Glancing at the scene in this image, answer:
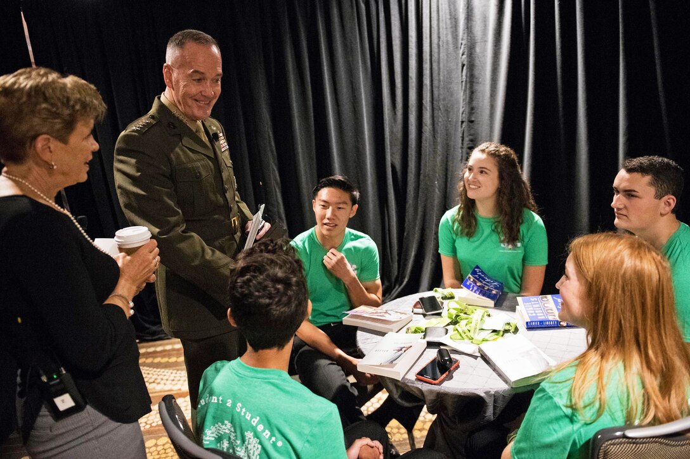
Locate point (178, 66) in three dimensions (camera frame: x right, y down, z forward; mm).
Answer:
(-653, -642, 1851)

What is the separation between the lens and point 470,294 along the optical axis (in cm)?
214

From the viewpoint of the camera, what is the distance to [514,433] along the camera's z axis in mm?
1458

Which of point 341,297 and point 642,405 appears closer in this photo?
point 642,405

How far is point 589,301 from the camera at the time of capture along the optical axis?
121 centimetres

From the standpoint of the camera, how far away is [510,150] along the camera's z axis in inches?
104

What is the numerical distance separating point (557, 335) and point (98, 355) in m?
1.60

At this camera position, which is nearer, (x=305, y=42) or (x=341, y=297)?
(x=341, y=297)

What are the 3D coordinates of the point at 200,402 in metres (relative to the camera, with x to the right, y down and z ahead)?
(-0.37, 0.45, 1.22)

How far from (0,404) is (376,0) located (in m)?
3.87

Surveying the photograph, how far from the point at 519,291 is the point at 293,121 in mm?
2424

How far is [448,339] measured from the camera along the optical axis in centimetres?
183

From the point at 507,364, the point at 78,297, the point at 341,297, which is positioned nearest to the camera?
the point at 78,297

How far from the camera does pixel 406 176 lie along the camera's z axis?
425 cm

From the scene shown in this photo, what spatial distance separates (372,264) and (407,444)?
912 mm

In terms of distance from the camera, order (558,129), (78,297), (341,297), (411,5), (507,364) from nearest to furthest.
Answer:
(78,297) → (507,364) → (341,297) → (558,129) → (411,5)

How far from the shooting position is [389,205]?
4258 millimetres

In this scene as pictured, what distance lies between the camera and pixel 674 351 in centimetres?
114

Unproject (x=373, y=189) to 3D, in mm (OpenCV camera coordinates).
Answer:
(260, -360, 4242)

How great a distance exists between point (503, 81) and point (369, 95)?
117 centimetres

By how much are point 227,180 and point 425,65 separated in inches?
97.5

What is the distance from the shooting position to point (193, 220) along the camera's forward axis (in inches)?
77.2

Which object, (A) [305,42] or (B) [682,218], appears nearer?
(B) [682,218]
